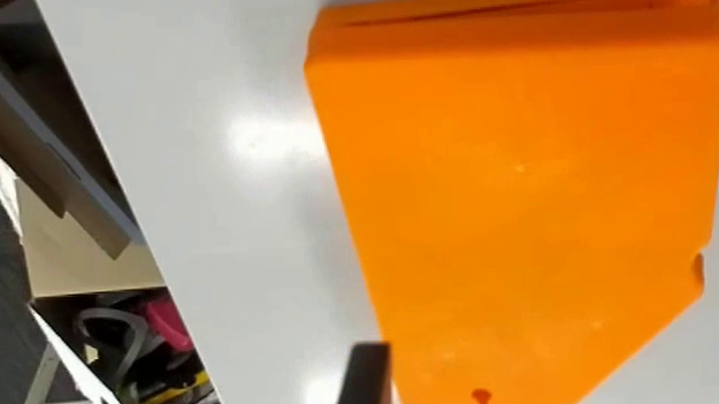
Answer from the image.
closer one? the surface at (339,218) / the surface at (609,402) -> The nearer to the camera, of the surface at (339,218) and the surface at (609,402), is the surface at (339,218).
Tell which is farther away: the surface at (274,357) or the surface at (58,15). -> Between the surface at (274,357) and the surface at (58,15), the more distant from the lens is the surface at (274,357).
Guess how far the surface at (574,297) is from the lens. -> Looking through the camera, the surface at (574,297) is about 14.0 inches away.
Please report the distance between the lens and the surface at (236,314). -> The surface at (236,314) has a depth from the camera of 15.9 inches.
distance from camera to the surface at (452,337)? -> From the look of it, the surface at (452,337) is 14.9 inches from the camera.
